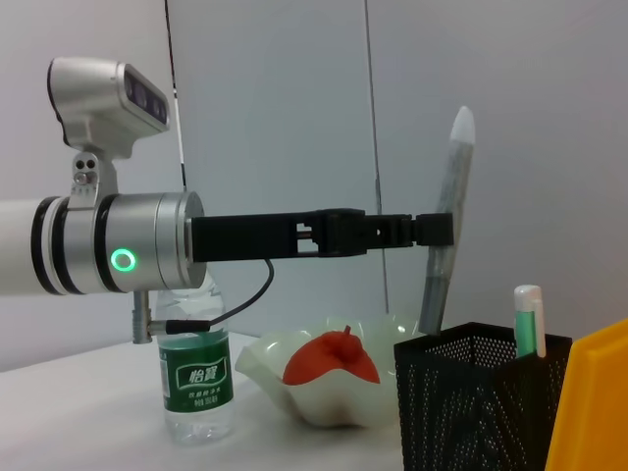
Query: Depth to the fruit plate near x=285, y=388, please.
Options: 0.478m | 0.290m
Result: 0.478m
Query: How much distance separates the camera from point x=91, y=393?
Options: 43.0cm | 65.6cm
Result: 65.6cm
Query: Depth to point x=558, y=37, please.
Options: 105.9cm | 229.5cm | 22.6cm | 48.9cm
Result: 48.9cm
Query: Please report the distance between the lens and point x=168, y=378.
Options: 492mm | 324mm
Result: 492mm
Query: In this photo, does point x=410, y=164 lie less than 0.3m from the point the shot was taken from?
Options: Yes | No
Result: No
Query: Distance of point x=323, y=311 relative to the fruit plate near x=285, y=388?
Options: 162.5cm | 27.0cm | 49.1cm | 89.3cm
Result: 27.0cm
